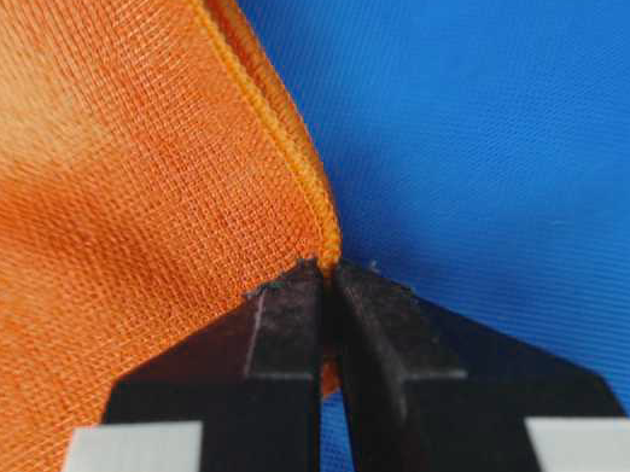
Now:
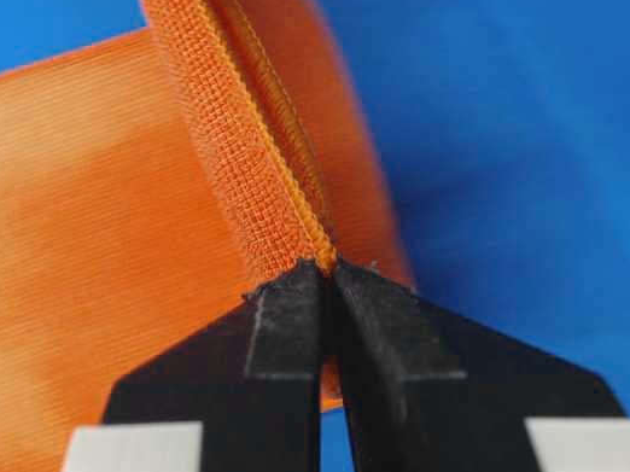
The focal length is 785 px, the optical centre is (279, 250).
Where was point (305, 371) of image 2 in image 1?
on the gripper
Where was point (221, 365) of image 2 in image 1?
on the gripper
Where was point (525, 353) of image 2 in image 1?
on the gripper
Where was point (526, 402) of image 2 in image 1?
on the gripper
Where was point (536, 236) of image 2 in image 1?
hidden
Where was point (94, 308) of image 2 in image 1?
out of view
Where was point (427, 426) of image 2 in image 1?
on the gripper
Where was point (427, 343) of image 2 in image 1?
on the gripper
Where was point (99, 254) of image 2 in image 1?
out of view
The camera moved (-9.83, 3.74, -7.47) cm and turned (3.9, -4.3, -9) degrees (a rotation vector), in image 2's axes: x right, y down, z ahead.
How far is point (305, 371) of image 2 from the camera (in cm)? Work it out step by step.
Match in image 1: it moves with the camera, so can't triangulate
Depth by eye ≈ 9.2 cm
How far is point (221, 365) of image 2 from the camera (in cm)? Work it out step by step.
Match in image 1: it moves with the camera, so can't triangulate
Depth by eye ≈ 9.2 cm
